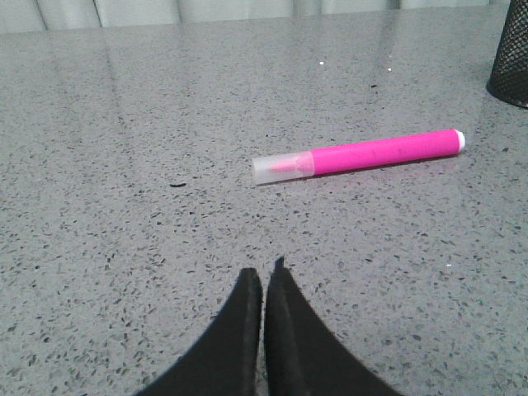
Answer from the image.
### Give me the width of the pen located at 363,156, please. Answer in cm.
1.6 cm.

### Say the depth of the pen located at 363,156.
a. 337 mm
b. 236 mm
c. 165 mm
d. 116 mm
b.

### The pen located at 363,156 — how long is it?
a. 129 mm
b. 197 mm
a.

